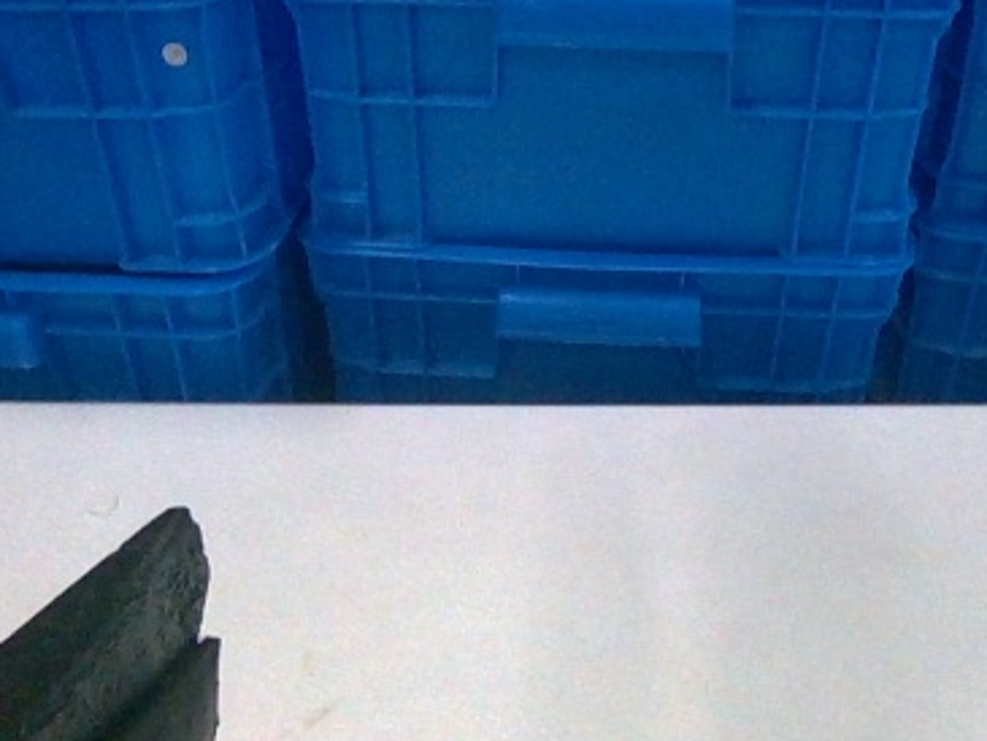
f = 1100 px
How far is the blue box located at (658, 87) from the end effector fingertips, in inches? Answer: 16 in.
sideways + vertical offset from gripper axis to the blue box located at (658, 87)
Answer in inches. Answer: Right: 1 in, down: 4 in.
